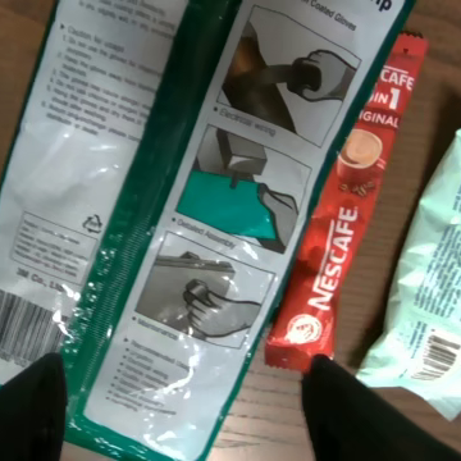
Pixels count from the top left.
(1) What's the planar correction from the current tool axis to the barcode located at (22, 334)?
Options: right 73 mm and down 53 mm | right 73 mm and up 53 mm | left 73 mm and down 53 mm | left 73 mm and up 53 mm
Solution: left 73 mm and down 53 mm
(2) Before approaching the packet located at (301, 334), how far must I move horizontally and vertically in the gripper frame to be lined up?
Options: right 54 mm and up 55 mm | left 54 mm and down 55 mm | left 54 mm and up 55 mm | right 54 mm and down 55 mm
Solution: right 54 mm and down 55 mm
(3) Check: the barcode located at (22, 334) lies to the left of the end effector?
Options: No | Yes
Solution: Yes
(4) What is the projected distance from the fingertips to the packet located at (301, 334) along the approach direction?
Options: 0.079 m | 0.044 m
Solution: 0.079 m
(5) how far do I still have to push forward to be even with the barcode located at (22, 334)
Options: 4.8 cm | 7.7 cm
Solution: 7.7 cm
